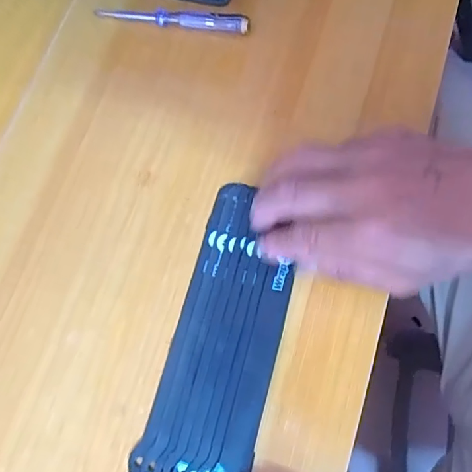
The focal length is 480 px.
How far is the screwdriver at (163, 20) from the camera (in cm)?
36.8
